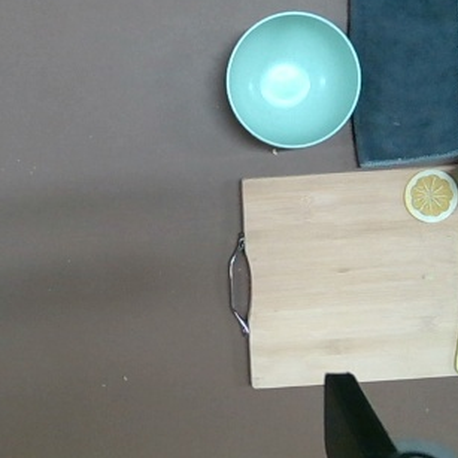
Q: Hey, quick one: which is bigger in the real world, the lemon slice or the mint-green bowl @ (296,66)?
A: The mint-green bowl
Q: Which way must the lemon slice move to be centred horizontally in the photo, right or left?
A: Left
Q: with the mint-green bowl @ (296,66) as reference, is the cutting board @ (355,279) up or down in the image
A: Down
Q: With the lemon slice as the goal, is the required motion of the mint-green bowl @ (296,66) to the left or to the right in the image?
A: Right
